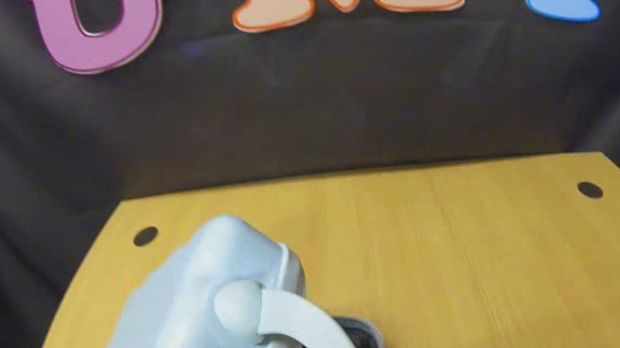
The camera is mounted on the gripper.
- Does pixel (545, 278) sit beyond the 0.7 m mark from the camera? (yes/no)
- No.
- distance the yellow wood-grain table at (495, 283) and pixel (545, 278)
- ~6.4 cm
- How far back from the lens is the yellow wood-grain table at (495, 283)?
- 31.5 cm.
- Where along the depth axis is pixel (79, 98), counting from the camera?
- That's 50.3 cm.
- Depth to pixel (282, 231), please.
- Around 45.1 cm.
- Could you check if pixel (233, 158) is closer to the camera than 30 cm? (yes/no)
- No.
